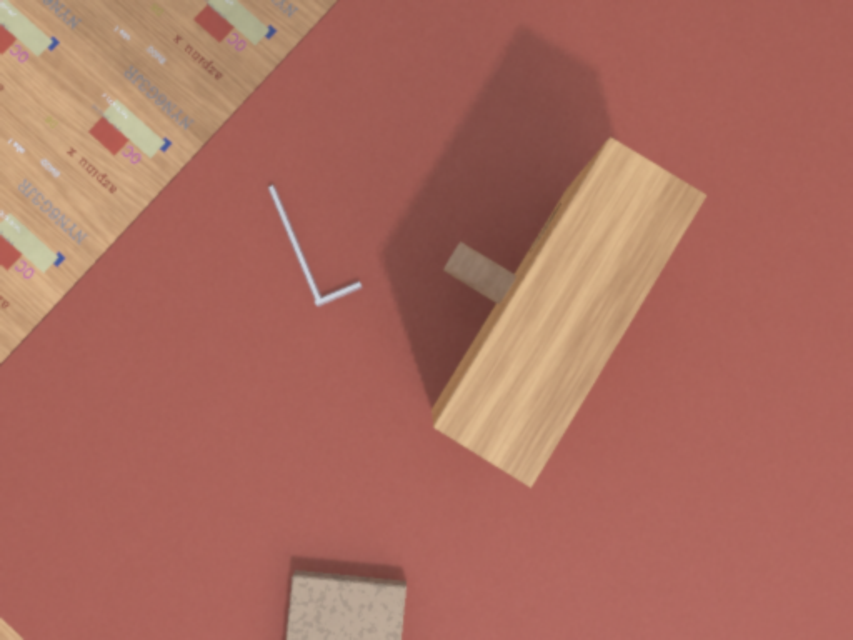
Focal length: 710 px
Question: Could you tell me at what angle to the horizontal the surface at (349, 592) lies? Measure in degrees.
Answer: 0 degrees

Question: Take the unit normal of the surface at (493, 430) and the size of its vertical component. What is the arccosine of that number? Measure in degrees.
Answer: 0 degrees

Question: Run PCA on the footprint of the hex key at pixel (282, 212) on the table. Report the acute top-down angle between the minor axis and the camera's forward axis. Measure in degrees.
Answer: 67 degrees

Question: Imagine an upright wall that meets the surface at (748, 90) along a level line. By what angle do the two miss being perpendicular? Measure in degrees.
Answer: 0 degrees

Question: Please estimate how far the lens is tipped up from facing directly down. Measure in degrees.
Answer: 3 degrees

